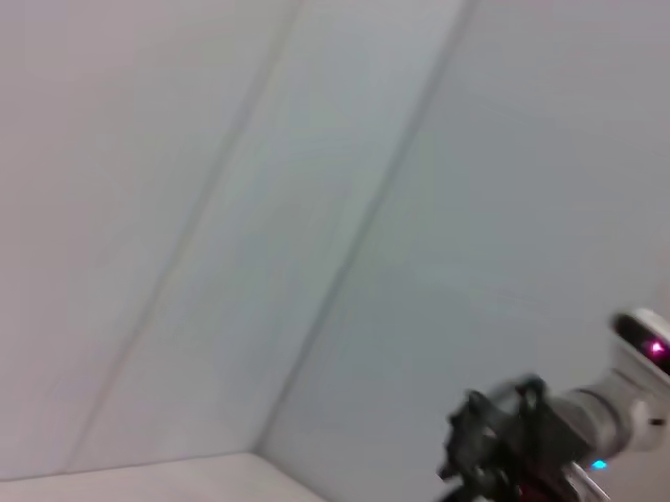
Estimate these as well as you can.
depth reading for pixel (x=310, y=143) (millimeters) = 704
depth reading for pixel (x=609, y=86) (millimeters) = 874
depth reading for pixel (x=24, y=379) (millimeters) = 487
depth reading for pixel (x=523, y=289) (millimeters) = 854
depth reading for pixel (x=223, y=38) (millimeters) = 523
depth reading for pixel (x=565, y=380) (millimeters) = 823
